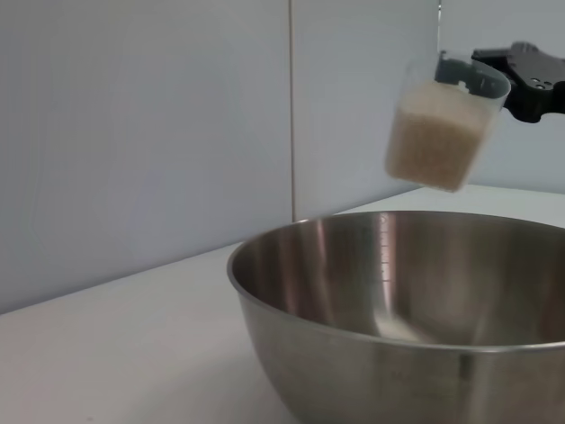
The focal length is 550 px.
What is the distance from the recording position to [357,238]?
0.39 metres

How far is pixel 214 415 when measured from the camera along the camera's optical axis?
31.6 cm

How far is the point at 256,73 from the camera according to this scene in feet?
2.09

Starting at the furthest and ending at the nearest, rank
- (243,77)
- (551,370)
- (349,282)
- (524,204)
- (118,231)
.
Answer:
(524,204) > (243,77) > (118,231) > (349,282) > (551,370)

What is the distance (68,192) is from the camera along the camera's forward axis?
0.50 m

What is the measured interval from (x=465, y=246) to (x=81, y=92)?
0.35m

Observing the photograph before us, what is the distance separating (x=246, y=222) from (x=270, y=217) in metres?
0.04

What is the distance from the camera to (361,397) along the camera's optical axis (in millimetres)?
222

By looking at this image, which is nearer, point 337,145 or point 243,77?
point 243,77

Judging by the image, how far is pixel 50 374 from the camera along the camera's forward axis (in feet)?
1.21

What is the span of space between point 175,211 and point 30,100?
183 mm

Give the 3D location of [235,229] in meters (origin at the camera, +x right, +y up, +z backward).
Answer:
(-0.056, -0.020, -0.653)

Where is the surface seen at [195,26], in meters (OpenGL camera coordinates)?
(-0.089, 0.190, -0.565)

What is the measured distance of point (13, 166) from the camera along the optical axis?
0.46m

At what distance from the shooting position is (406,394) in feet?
0.70

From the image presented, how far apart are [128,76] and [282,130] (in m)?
0.22

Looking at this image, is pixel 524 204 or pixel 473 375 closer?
pixel 473 375

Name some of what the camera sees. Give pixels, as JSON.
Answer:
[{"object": "rice", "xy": [433, 132]}]
